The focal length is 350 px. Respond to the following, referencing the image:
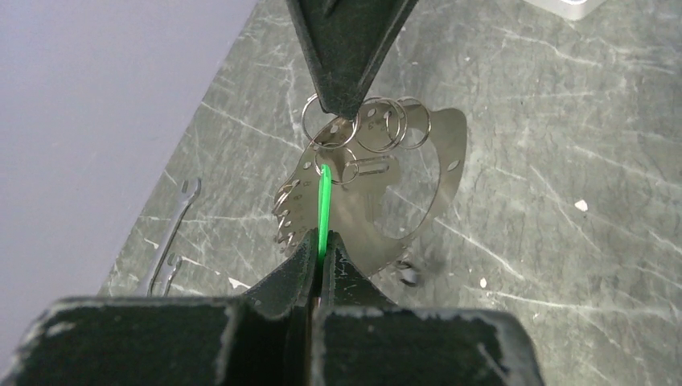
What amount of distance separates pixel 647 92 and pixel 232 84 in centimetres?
59.5

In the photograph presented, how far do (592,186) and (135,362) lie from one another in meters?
0.36

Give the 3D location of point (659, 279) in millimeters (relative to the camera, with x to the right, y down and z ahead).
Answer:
(235, 62, 252)

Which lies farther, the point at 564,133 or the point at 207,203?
the point at 207,203

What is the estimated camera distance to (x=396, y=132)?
0.456 feet

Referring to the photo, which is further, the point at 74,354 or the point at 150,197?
the point at 150,197

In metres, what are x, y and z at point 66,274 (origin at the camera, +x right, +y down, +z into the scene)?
(-0.430, 0.125, 0.539)

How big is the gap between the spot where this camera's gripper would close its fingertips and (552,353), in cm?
22.9

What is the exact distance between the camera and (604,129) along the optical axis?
31.2 cm

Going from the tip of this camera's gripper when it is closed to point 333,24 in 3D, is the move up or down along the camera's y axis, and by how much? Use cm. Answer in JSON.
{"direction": "up", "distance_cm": 7.3}

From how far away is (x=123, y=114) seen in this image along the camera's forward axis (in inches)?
22.48

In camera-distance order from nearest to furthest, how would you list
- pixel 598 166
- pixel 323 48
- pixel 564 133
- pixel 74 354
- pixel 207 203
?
pixel 74 354
pixel 323 48
pixel 598 166
pixel 564 133
pixel 207 203

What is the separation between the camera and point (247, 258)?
0.45m

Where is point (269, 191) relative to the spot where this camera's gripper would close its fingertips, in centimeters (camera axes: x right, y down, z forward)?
(-9.1, -2.2, 33.0)

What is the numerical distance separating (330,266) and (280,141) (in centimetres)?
43.4

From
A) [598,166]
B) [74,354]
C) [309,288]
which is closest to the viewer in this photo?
[74,354]

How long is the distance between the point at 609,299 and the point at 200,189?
529mm

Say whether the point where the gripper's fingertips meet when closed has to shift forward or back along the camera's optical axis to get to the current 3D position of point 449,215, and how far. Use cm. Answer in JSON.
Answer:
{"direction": "forward", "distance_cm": 19.7}

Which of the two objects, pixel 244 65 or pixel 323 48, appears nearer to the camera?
pixel 323 48

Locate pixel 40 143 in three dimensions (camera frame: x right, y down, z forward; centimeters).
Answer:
(-42.8, -7.4, 49.0)

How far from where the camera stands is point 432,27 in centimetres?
46.5

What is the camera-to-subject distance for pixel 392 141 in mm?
141

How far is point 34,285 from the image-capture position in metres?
0.51

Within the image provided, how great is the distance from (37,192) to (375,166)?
56.9 centimetres

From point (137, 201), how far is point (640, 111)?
0.70m

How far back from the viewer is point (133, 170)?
0.60 meters

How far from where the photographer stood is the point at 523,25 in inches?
15.71
